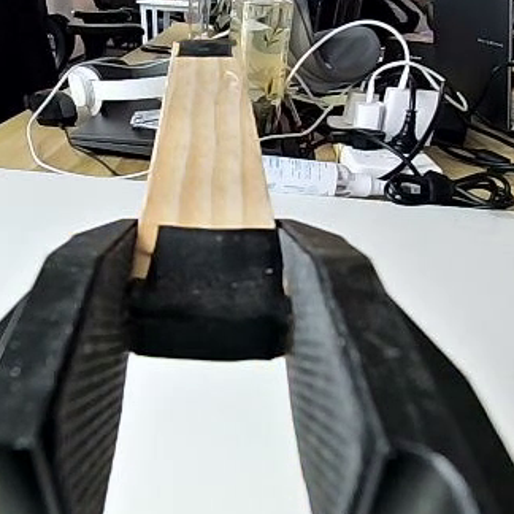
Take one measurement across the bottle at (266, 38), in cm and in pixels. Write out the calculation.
Actual size ≈ 6.4 cm
Endpoints: (231, 35), (289, 40)
Size in pixels = √((289 - 231)² + (40 - 35)²) = 58 px
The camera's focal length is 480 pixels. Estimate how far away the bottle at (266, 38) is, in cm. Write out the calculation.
Depth = focal length × actual size / size in pixels = 480 × 6.4 / 58 = 53.0 cm
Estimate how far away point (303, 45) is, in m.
0.566
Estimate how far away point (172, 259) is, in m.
0.094
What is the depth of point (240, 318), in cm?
8.4
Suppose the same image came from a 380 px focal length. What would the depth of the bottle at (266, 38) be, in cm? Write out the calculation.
Depth = focal length × actual size / size in pixels = 380 × 6.4 / 58 = 41.9 cm
